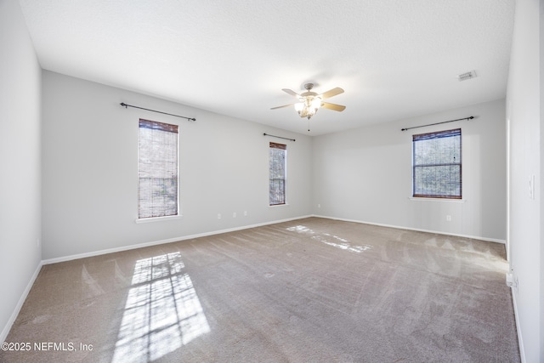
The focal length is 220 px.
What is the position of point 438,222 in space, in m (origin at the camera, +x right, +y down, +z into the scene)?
(3.85, 0.95, 5.11)

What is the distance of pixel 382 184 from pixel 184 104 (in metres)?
5.34

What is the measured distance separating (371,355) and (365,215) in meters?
5.20

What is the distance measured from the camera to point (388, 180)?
19.4 feet

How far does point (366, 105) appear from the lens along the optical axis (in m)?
4.68

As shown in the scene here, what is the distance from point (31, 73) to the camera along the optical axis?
261cm

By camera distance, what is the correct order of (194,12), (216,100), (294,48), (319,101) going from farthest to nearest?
(216,100), (319,101), (294,48), (194,12)

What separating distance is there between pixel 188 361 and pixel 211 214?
3699mm

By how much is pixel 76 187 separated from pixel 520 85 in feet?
17.8

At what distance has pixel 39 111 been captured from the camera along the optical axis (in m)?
3.07

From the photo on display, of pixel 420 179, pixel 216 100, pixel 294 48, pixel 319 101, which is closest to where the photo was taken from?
pixel 294 48

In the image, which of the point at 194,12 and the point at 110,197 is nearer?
the point at 194,12

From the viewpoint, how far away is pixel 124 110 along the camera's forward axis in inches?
155

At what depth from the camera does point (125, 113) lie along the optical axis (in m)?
3.95

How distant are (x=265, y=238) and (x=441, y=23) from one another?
4.24m

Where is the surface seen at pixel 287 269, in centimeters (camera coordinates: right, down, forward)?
(22, 125, 310)

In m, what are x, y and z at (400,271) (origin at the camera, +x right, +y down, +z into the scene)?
(1.77, 1.24, 3.03)

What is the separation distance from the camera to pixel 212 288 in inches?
101

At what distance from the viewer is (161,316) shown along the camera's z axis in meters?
2.04

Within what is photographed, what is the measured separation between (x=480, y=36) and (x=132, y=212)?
5537 mm

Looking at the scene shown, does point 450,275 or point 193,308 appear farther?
point 450,275

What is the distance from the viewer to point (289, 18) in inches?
87.0
